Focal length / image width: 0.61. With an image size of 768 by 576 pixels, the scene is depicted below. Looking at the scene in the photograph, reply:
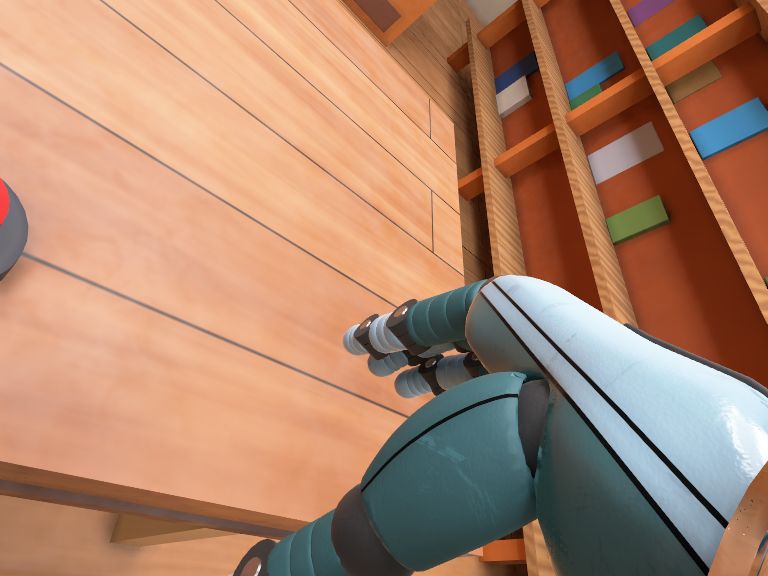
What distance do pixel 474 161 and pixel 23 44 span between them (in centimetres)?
291.4

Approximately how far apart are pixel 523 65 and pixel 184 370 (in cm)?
319.7

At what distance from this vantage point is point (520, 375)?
84 millimetres

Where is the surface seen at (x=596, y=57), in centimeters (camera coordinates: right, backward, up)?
(115.2, -257.7, 124.9)

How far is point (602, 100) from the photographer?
7.113 ft

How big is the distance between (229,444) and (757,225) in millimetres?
1934

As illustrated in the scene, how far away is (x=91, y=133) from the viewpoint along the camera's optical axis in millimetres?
339

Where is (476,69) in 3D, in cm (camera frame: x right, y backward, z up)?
(57.3, -294.7, 135.4)

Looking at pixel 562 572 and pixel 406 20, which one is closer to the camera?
pixel 562 572

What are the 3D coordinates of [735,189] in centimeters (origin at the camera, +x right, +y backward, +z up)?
(128.6, -174.0, 36.0)

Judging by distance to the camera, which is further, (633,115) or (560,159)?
(560,159)

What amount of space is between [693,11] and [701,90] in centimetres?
52.7

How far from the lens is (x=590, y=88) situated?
8.076ft

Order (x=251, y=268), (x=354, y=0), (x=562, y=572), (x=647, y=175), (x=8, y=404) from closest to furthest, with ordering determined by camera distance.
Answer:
(x=562, y=572), (x=8, y=404), (x=251, y=268), (x=647, y=175), (x=354, y=0)

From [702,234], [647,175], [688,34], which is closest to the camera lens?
[702,234]

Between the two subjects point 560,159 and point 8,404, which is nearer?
point 8,404

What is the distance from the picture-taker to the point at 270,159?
469 millimetres

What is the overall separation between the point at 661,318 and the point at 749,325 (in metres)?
0.260

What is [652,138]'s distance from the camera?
6.851 feet

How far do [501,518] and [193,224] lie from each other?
1.157 ft

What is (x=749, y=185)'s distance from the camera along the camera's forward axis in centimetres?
171.1

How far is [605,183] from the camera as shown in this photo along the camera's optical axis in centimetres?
216.2

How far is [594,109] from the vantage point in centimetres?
220.1
